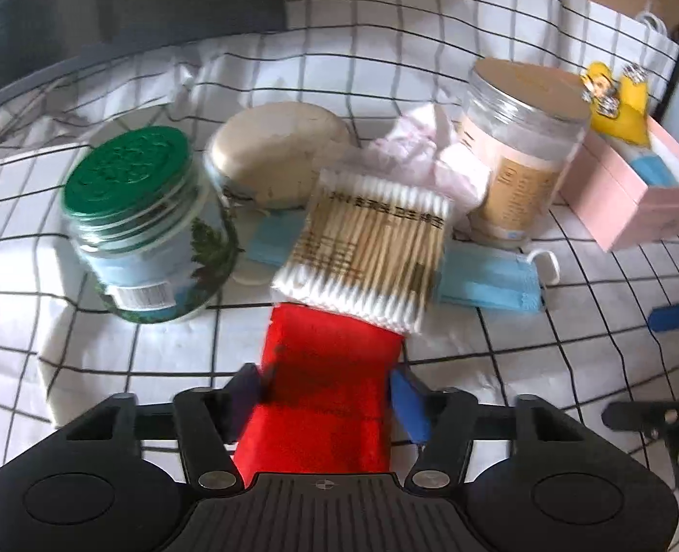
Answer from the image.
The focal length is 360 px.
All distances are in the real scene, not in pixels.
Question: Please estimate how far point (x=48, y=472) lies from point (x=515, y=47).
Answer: Roughly 50.0 cm

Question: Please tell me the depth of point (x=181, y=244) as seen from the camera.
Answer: Roughly 14.3 cm

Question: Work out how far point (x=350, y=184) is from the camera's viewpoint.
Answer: Roughly 18.9 cm

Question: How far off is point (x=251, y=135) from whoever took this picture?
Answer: Roughly 21.6 cm

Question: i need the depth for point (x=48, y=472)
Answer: Roughly 4.7 cm

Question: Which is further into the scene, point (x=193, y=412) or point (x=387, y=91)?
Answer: Point (x=387, y=91)

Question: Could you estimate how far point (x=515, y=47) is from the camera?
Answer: Roughly 33.0 cm

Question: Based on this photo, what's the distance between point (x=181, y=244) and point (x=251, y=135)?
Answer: Roughly 10.6 cm

